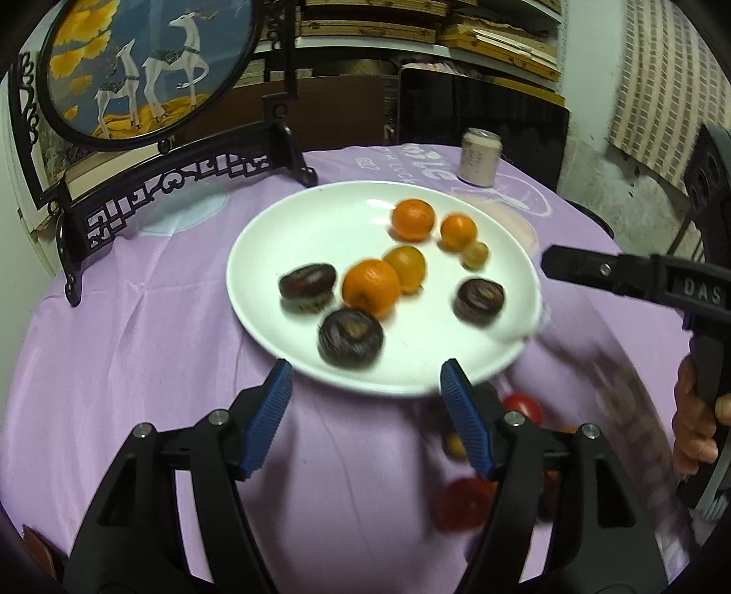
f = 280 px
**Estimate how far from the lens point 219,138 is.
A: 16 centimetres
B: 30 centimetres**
B

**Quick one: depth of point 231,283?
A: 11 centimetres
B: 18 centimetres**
B

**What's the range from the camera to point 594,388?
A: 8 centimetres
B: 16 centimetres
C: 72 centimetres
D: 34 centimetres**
B

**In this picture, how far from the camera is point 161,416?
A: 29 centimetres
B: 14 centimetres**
B

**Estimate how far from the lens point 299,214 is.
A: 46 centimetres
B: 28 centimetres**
B

